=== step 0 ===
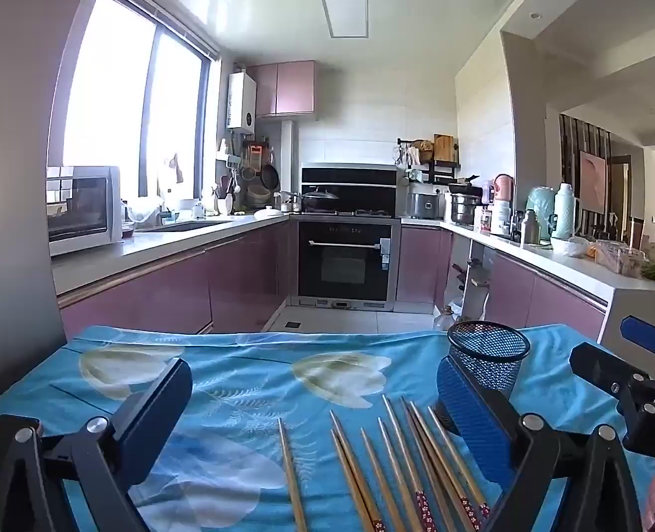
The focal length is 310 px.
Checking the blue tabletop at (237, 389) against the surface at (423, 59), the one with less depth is the blue tabletop at (237, 389).
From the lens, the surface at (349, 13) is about five feet away.
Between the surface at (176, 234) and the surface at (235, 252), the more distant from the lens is the surface at (235, 252).
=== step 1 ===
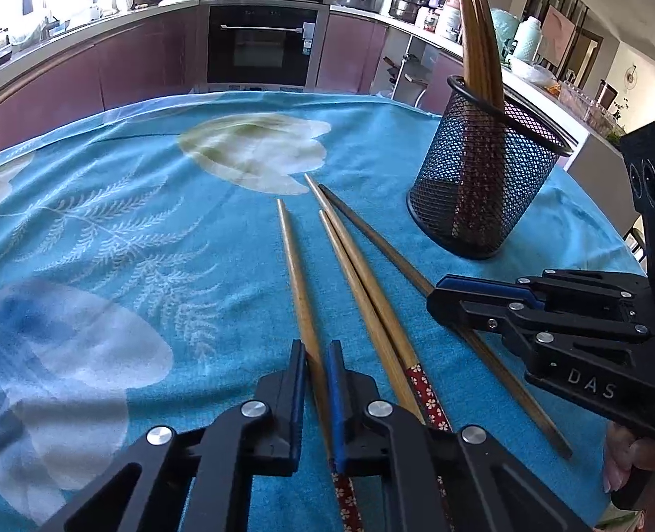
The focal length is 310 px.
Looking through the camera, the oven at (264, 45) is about six feet away.
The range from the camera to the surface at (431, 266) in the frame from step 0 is eight feet.
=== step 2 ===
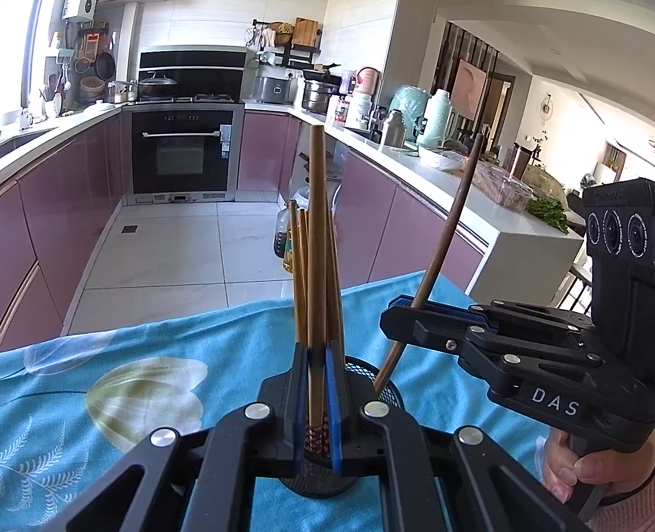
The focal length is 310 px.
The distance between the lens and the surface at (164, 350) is one foot.
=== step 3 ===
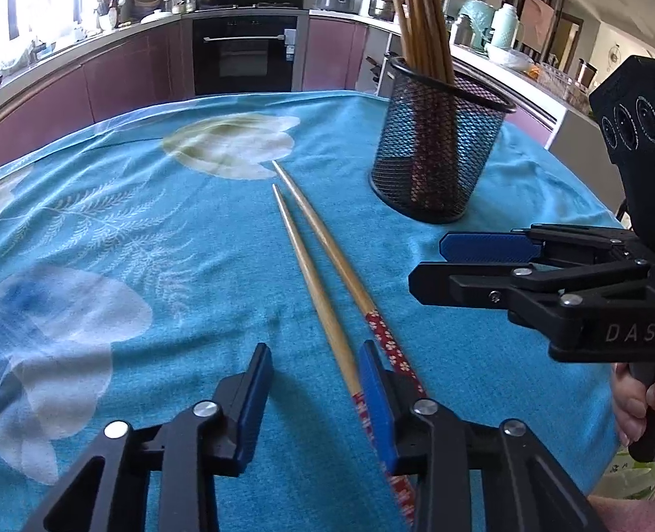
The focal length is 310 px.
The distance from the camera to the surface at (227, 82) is six feet.
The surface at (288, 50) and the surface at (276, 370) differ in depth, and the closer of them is the surface at (276, 370).
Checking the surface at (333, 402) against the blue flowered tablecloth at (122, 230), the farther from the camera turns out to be the blue flowered tablecloth at (122, 230).
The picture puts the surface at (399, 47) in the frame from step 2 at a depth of five feet.
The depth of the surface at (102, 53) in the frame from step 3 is two feet.
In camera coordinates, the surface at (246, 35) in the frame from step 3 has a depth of five feet.
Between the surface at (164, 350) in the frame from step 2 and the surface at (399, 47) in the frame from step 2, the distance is six feet.
